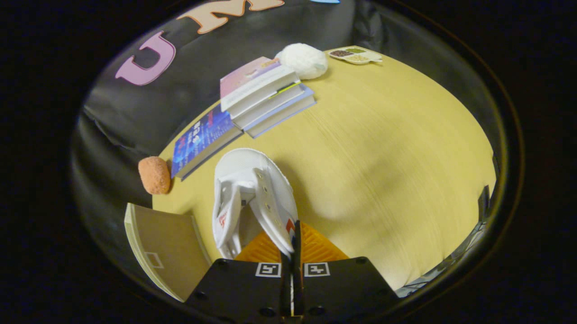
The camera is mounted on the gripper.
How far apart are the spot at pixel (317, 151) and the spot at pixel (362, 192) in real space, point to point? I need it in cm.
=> 11.0
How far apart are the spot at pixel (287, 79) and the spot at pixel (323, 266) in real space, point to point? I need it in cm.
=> 31.9
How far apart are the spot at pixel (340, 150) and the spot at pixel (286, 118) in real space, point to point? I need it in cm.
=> 15.0
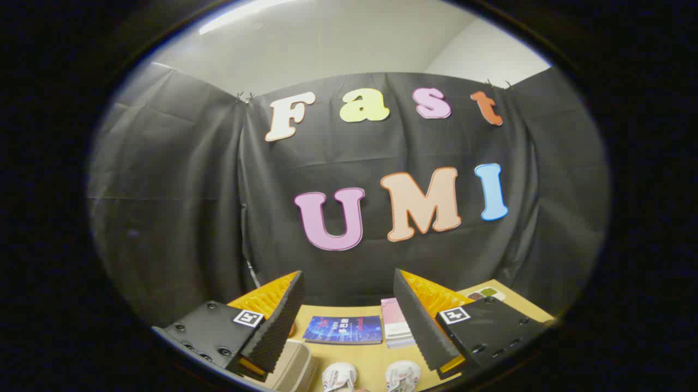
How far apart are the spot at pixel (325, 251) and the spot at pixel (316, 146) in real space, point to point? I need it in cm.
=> 54.8
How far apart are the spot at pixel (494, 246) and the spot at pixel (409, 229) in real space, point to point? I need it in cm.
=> 49.2
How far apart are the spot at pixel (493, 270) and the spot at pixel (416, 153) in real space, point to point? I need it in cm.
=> 81.0
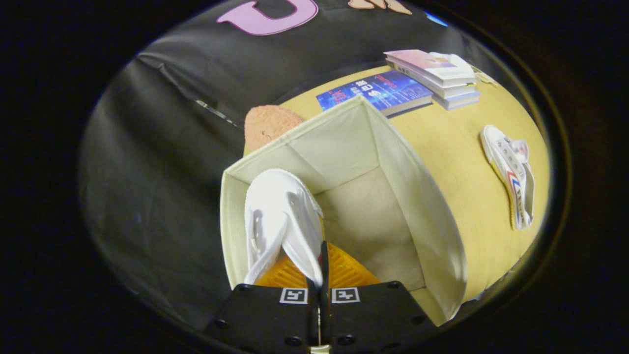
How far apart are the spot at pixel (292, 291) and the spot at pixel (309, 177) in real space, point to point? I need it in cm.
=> 19.3
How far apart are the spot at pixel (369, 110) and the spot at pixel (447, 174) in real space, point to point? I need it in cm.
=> 19.9
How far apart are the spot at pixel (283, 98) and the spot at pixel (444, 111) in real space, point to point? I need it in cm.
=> 56.6
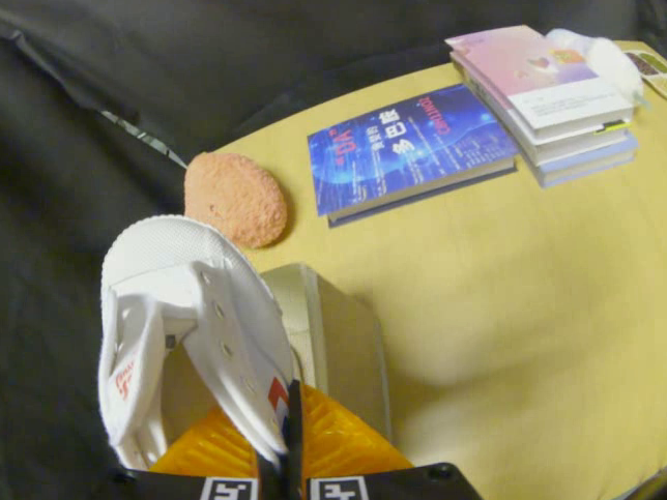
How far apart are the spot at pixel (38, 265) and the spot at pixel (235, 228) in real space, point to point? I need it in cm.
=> 35.8
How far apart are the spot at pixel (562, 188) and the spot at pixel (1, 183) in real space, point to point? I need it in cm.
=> 82.7
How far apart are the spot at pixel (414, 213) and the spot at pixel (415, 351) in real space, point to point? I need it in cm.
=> 18.8
